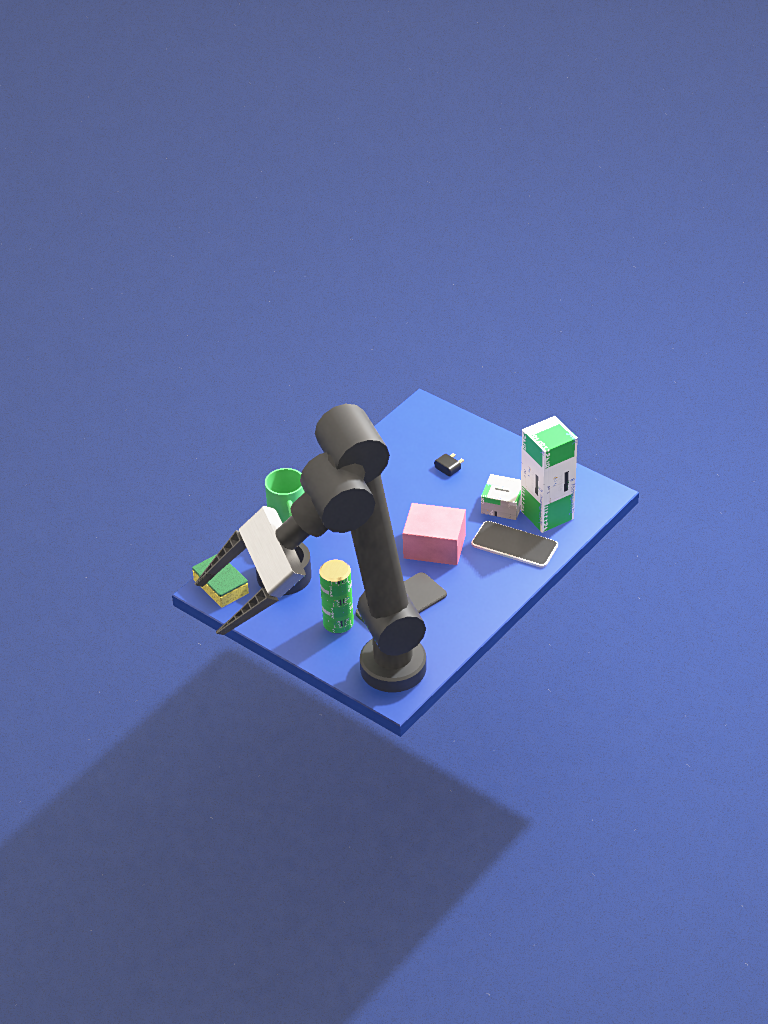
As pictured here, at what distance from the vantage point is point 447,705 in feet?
14.093

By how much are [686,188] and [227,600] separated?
8.465 ft

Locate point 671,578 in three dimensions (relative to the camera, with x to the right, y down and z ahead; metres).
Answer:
(0.638, 0.147, 4.553)

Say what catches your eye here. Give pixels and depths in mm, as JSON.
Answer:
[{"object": "box", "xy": [434, 534], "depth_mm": 3630}, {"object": "plug", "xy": [448, 464], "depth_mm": 3828}]

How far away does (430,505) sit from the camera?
12.093ft

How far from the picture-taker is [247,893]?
395.5cm

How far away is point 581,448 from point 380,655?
5.216ft

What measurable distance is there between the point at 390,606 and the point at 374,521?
0.647 feet

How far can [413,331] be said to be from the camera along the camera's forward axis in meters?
5.238

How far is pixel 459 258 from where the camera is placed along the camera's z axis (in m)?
5.465

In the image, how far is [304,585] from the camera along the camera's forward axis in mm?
3626

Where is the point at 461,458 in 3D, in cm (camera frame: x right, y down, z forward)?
(14.6, -10.1, 387.3)

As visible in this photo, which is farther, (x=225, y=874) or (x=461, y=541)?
(x=225, y=874)

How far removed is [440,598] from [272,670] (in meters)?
0.882

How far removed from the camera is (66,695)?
434.9 cm

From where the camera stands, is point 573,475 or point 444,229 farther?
point 444,229

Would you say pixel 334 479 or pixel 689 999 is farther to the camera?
pixel 689 999

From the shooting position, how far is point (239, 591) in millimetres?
3603
